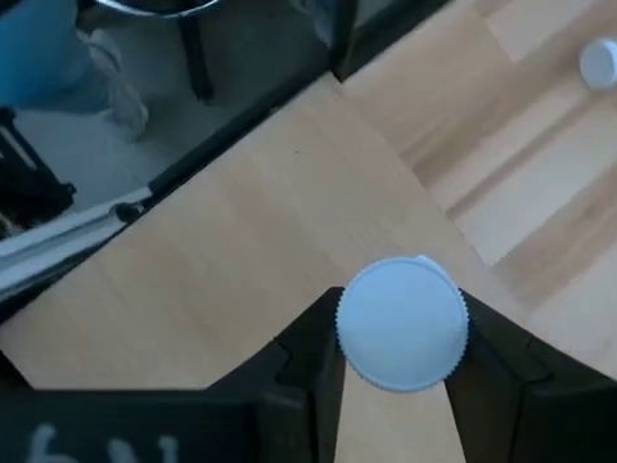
In terms of distance from the camera, by what margin does the spot at <517, 144> exceed the spot at <282, 139> (centimeters)? Roughly is fine.
Around 5 cm
How far off is the spot at <37, 333> from the spot at <534, 223> (centimeters)? Roughly is fine.
Around 26 cm
Give me the range from the camera to the spot at <534, 223>. I need it in centimeters. Roughly is fine.
Around 24 cm
What's the distance to the spot at <37, 333> from the camera position (centimeters)? Roughly is fine.
Around 19 cm
Is distance camera to the spot at <330, 277> smaller than 8 cm? Reply YES or NO.
NO
Could you estimate how far the spot at <603, 263> is from the camera (centimeters)? Roughly is fine.
Around 24 cm
Find the depth of the spot at <406, 167>. I need it in centimeters. Roughly is fine.
Around 20 cm
So how far is the spot at <603, 263> from the spot at <282, 139> (centimeters)? Roughly is fine.
Around 21 cm
